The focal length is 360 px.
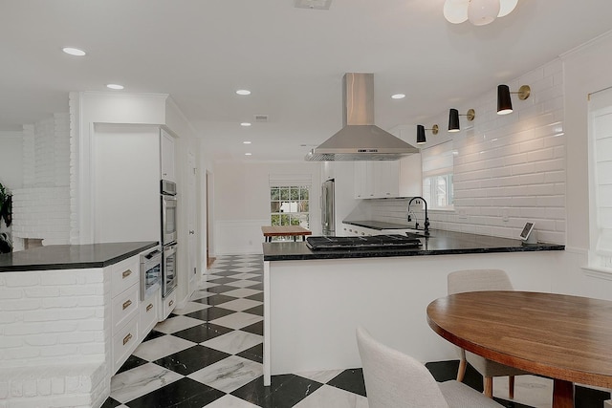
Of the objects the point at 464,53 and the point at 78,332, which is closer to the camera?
the point at 78,332

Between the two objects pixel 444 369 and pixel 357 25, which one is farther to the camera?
pixel 444 369

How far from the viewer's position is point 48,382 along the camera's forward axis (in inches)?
79.1

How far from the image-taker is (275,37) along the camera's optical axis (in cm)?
231

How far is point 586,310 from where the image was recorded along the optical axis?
4.95ft

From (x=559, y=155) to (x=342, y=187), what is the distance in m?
4.21

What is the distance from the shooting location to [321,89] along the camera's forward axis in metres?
3.37

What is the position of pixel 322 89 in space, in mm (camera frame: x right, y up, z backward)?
(157, 1076, -3369)

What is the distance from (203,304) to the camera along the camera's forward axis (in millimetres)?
4312

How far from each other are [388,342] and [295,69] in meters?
2.20

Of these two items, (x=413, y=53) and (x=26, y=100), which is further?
(x=26, y=100)

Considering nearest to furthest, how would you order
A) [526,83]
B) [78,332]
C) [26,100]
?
[78,332]
[526,83]
[26,100]

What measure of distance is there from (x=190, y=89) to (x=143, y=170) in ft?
3.00

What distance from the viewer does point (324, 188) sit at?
7.52m

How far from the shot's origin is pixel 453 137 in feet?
13.3

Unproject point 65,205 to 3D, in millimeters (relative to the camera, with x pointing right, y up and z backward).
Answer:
(-2941, -23, -4395)

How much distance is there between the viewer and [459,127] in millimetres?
3635

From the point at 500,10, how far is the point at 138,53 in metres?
2.25

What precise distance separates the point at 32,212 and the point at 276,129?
327cm

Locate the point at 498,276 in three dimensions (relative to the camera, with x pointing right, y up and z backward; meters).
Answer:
(1.12, -0.42, -2.09)

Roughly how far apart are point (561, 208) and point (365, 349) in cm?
238

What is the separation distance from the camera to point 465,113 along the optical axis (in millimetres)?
3857

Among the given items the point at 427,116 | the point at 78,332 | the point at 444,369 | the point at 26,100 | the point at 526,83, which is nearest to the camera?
the point at 78,332
